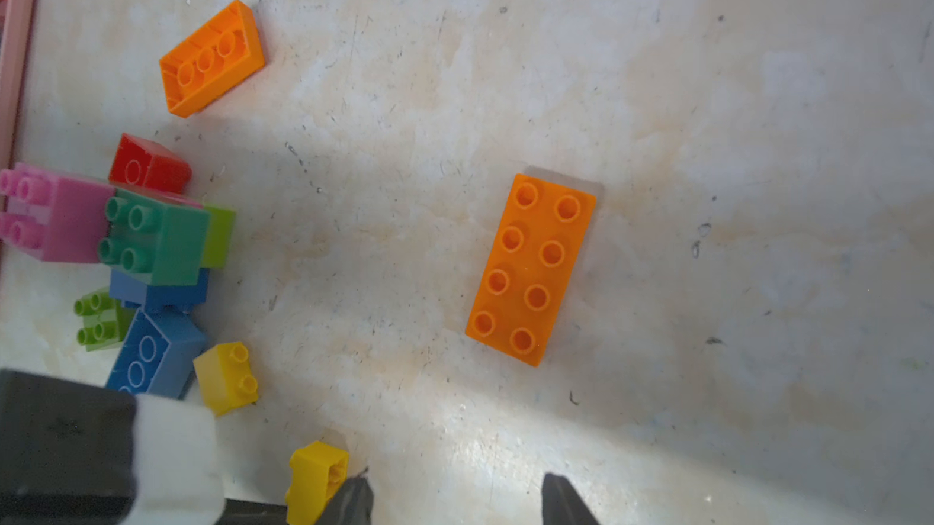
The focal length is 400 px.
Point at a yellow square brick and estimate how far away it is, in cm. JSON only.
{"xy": [226, 381], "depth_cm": 19.6}
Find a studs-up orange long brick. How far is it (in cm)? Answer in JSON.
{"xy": [546, 218], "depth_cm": 14.7}
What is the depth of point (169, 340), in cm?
20.1
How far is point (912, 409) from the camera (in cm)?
11.7
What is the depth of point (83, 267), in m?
0.268
